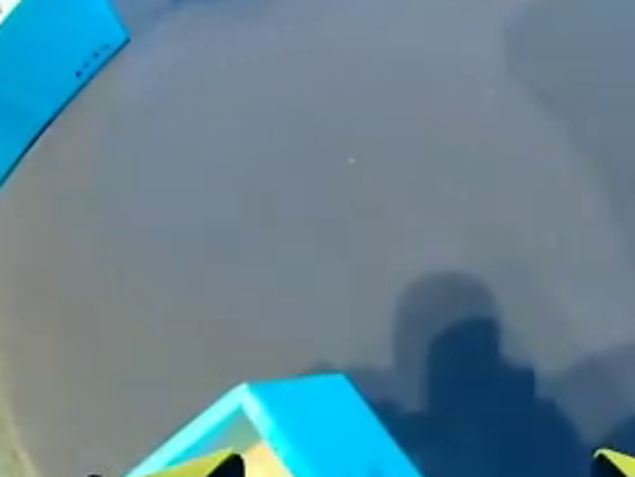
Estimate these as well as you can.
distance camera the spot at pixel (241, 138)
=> Its depth is about 394 mm.
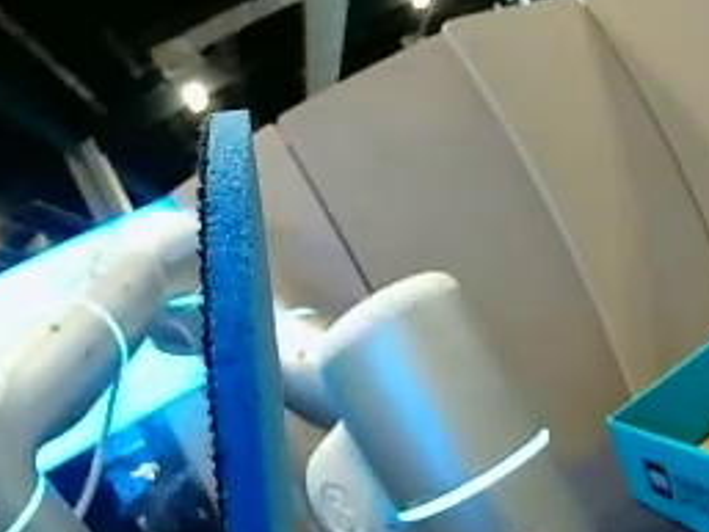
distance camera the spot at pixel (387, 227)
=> Its depth is about 1988 mm.
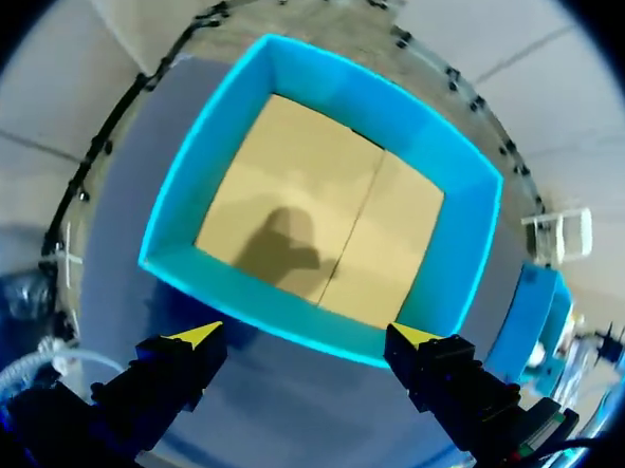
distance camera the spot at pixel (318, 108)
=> Its depth is about 318 mm.
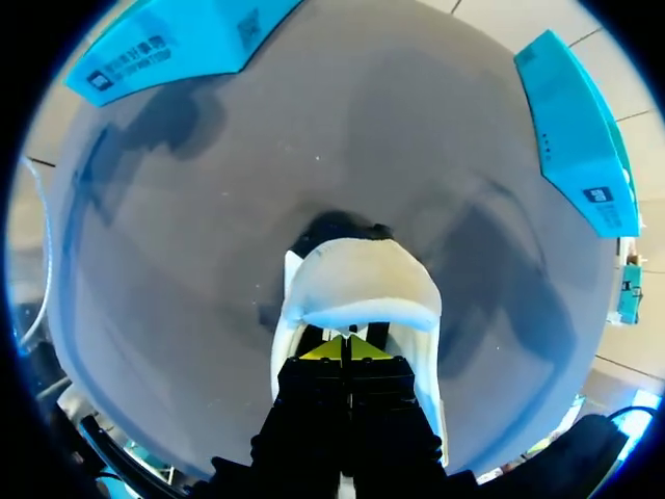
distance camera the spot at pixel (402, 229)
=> Its depth is about 181 mm.
